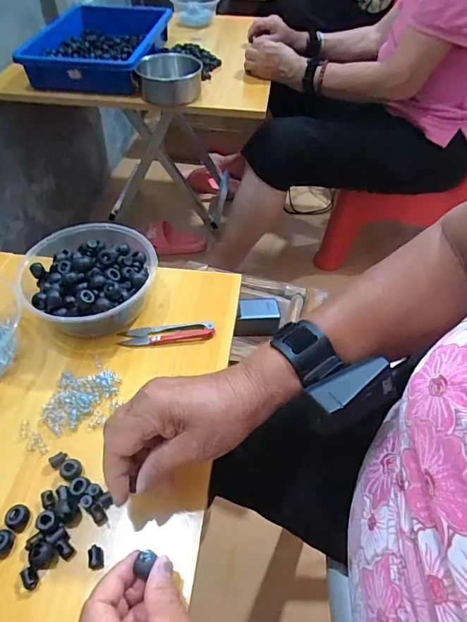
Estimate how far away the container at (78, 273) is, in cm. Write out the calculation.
Opposite edges: (16, 277), (155, 277)
True size ≈ 15.4 cm
Size in the image = 155 − 16 = 139 px
Focal length ≈ 420 px
Distance from the camera = focal length × true size ÷ size in the image = 420 × 15.4 ÷ 139 = 46.5 cm
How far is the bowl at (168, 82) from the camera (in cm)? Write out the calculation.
Opposite edges: (134, 72), (202, 72)
True size ≈ 13.4 cm
Size in the image = 202 − 134 = 68 px
Distance from the camera = focal length × true size ÷ size in the image = 420 × 13.4 ÷ 68 = 82.8 cm
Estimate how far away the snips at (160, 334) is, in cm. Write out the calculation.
Opposite edges: (119, 340), (215, 329)
True size ≈ 10.4 cm
Size in the image = √((215 − 119)² + (340 − 329)²) = 97 px
Distance from the camera = focal length × true size ÷ size in the image = 420 × 10.4 ÷ 97 = 45.0 cm
